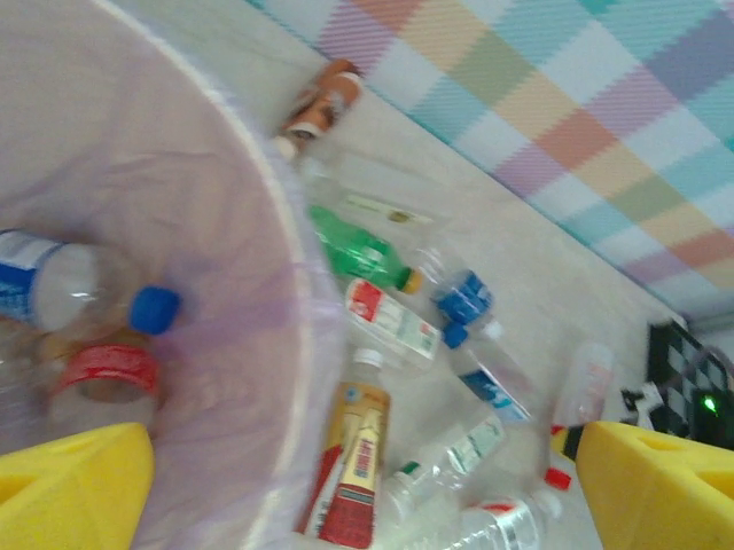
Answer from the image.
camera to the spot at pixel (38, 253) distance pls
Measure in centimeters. Roughly 27.1 cm from the viewpoint.
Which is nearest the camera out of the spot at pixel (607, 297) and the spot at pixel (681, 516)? The spot at pixel (681, 516).
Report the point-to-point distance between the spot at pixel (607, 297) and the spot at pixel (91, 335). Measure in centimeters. Somewhere around 81.0 cm.
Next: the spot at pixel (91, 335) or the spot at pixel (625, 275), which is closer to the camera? The spot at pixel (91, 335), by the look of it.
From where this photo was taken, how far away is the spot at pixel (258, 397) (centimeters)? Roughly 18.1 cm from the viewpoint.
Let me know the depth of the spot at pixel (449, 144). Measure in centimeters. 74.4 cm, roughly.
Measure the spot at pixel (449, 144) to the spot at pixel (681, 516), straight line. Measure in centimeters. 73.1 cm or so.
